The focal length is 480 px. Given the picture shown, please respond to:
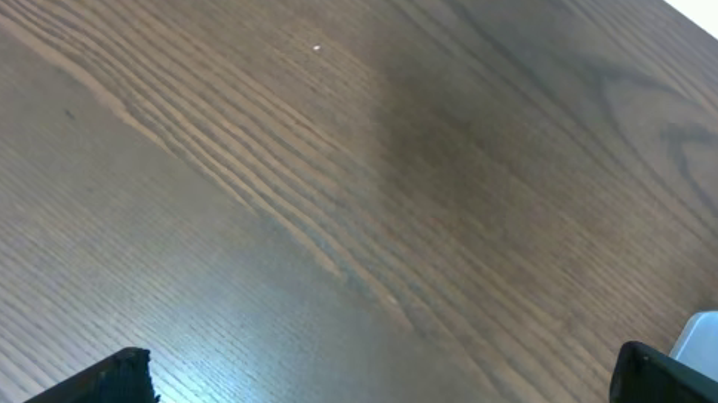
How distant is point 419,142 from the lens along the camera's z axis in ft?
1.224

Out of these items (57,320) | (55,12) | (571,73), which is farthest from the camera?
(571,73)

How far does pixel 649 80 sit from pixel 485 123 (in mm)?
157

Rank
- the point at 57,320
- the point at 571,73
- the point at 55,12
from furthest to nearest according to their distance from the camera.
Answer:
the point at 571,73 → the point at 55,12 → the point at 57,320

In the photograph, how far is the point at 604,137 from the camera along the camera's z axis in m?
0.393

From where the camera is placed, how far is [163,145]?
350 mm

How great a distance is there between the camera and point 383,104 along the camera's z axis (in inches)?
14.74

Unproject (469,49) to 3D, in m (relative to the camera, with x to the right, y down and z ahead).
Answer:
(0.090, -0.124, 0.390)

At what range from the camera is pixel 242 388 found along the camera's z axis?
0.332 meters

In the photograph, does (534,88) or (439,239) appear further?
(534,88)

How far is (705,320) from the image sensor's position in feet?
1.215

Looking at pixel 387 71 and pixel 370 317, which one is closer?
pixel 370 317

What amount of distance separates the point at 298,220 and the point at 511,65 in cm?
21.4

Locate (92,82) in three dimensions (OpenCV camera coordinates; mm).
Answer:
(-192, -86, 351)

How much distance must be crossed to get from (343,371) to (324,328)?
0.108ft

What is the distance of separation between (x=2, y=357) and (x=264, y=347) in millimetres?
168

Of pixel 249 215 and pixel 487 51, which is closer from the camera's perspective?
pixel 249 215

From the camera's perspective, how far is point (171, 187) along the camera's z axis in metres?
0.346

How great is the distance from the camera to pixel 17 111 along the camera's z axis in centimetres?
34.1

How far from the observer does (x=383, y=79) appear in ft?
1.239

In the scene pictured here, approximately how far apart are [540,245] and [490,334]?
0.080 meters

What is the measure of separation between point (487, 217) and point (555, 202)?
2.33 inches

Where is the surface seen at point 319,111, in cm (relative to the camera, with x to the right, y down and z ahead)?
(-3.0, -6.8, 36.8)
